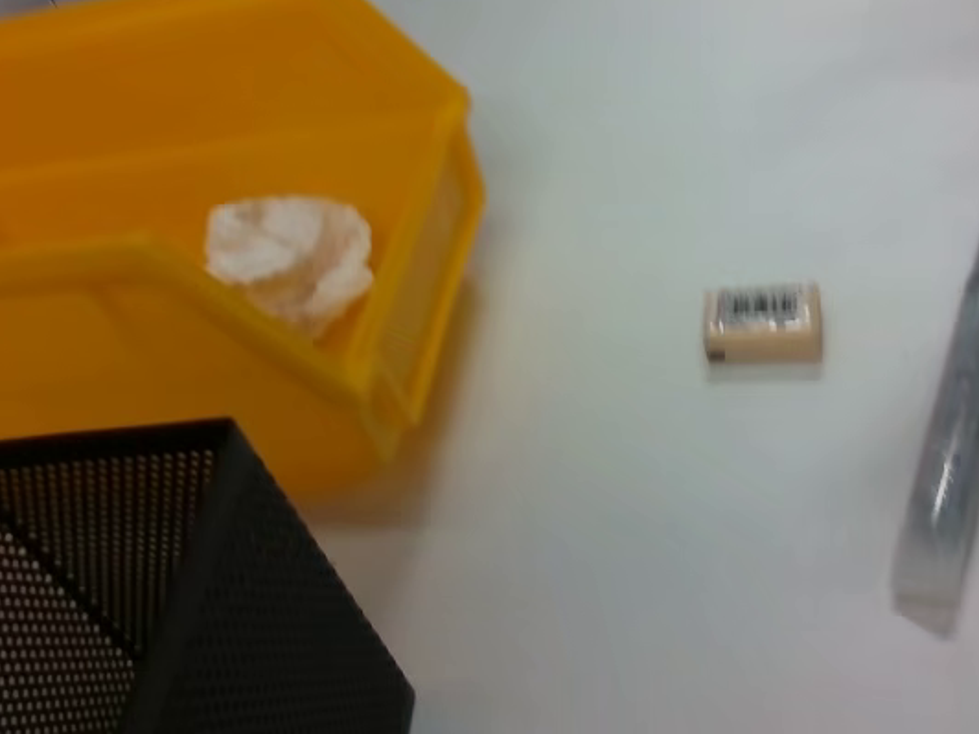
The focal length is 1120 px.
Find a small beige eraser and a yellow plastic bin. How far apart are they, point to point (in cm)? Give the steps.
Small beige eraser: pixel (762, 322), depth ≈ 32.5 cm
Yellow plastic bin: pixel (65, 313), depth ≈ 29.1 cm
Difference in the image plane ≈ 19.1 cm
Depth difference = 32.5 - 29.1 = 3.4 cm
Distance = √(difference in the image plane² + depth difference²) = √(19.1² + 3.4²) = 19.4 cm
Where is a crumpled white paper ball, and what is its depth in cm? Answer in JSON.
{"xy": [287, 262], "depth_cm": 36.9}
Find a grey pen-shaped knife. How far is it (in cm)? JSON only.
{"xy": [959, 424], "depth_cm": 28.0}
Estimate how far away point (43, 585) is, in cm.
26.2
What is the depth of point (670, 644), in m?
0.274
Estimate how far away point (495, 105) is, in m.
0.484
